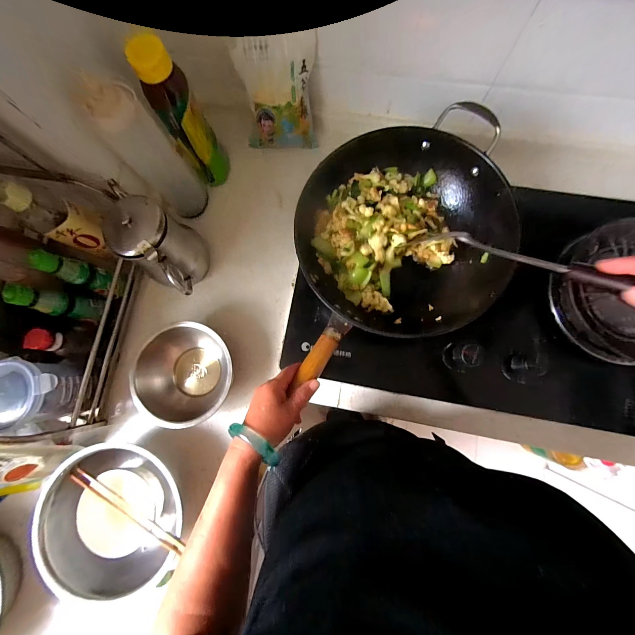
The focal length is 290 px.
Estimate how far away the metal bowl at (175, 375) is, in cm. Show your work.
Opposite edges: (181, 322), (181, 429)
Real span ≈ 19.4 cm
Apparent span = 429 − 322 = 107 px
Distance from the camera = focal length × real span / apparent span = 290 × 19.4 / 107 = 52.6 cm
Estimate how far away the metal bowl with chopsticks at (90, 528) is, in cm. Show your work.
Opposite edges: (106, 443), (106, 601)
Real span ≈ 27.1 cm
Apparent span = 601 − 443 = 158 px
Distance from the camera = focal length × real span / apparent span = 290 × 27.1 / 158 = 49.7 cm
